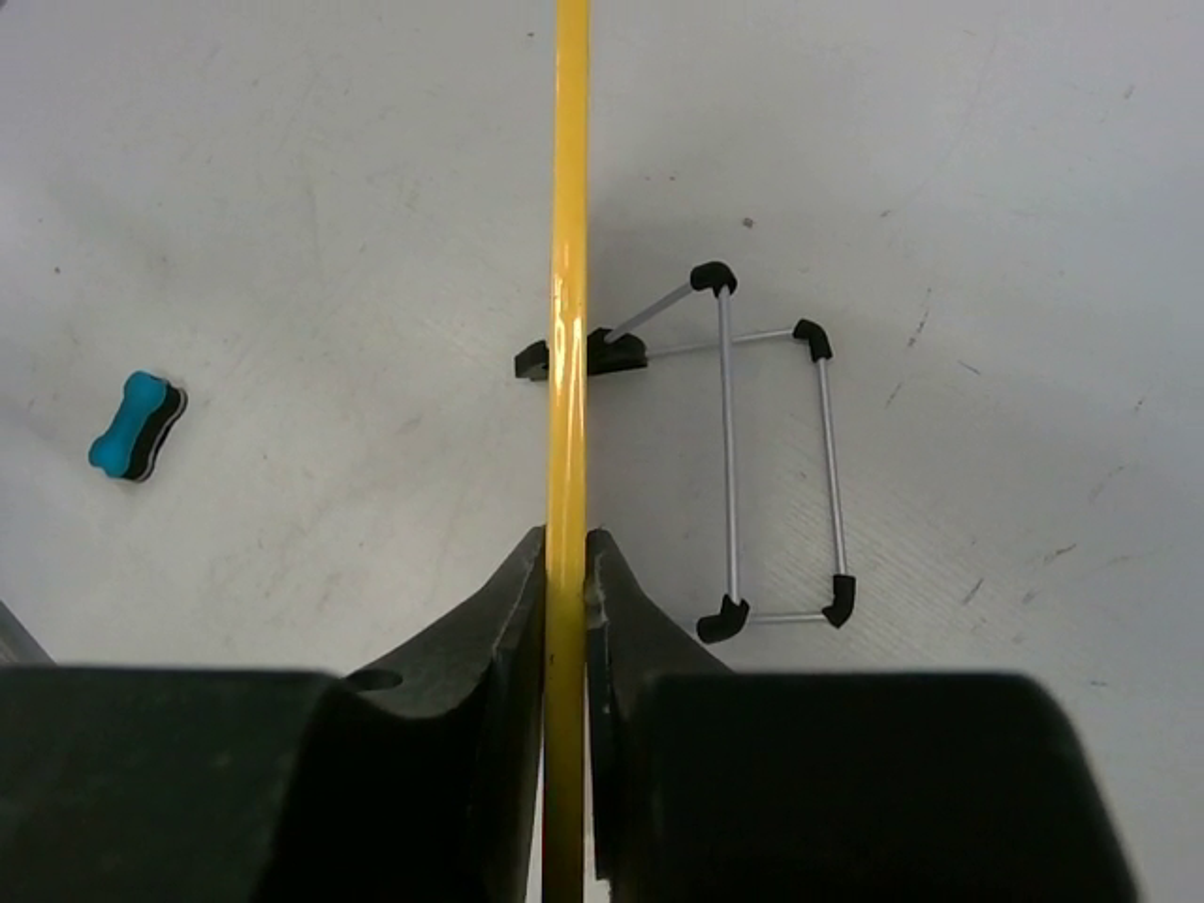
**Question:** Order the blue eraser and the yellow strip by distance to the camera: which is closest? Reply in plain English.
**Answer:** In this photo, of the blue eraser and the yellow strip, the one closer to the camera is the yellow strip.

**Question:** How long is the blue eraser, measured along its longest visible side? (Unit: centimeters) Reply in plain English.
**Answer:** From one end to the other, the blue eraser is roughly 7.3 cm.

